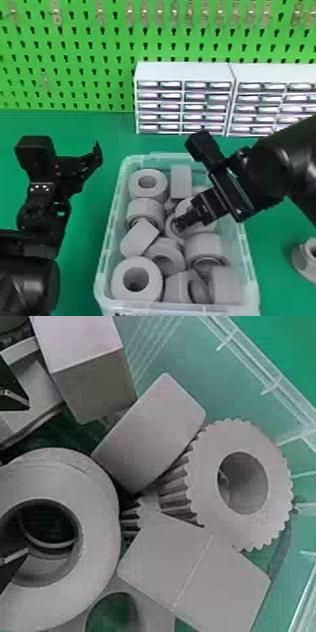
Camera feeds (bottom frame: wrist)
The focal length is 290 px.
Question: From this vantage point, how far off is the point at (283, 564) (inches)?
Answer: 8.3 in.

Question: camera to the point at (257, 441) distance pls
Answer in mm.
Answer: Roughly 237 mm from the viewpoint.

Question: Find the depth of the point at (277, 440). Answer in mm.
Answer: Somewhere near 249 mm.

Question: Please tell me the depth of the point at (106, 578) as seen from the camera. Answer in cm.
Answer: Depth: 17.3 cm.

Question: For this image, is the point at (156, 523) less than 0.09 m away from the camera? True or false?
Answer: false

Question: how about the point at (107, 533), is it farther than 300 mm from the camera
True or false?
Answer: false

